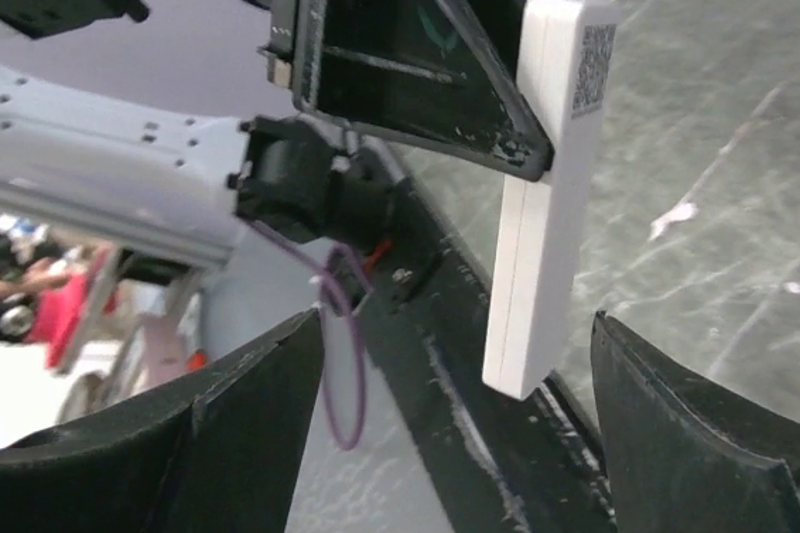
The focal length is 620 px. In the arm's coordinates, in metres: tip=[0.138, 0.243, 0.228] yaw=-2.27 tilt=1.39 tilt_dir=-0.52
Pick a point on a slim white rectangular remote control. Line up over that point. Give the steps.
Slim white rectangular remote control: at (568, 31)
Going straight down, the gripper lands at: (791, 428)
Offset right in the picture: about 0.027 m (measured parallel to the ground, though from here the point appears left of the landing spot)
Offset up in the picture: about 0.089 m
Picture right, in the arm's axes = (cos(yaw), sin(yaw)) = (cos(-2.27), sin(-2.27)) = (-0.644, -0.765)
Picture up, in the arm's axes = (-sin(yaw), cos(yaw)) = (0.765, -0.644)
Move = offset right * picture right + offset up * picture up = 0.027 * (-0.644, -0.765) + 0.089 * (0.765, -0.644) = (0.051, -0.078) m
Target = tip + move = (0.138, 0.243) + (0.051, -0.078) = (0.189, 0.165) m
Length of the move = sqrt(0.051^2 + (-0.078)^2) = 0.093 m
Lined up already (within 0.02 m)? 0.093 >= 0.02, so no
